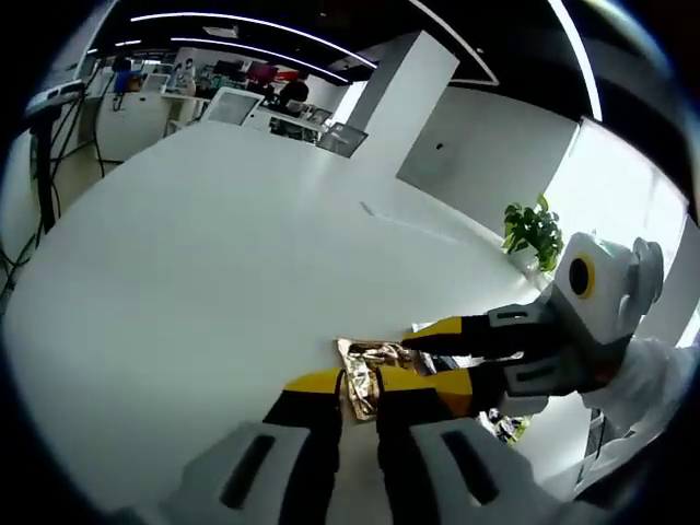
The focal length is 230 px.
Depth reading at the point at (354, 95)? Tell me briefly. 450.7 cm from the camera.
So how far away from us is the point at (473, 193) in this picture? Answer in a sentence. I'd estimate 253.0 cm.
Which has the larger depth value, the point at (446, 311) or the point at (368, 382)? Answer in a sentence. I'd go with the point at (446, 311).
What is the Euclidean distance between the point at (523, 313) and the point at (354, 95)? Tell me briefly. Around 596.5 cm, point to point.
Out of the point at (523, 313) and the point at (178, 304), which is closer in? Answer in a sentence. That's the point at (178, 304).
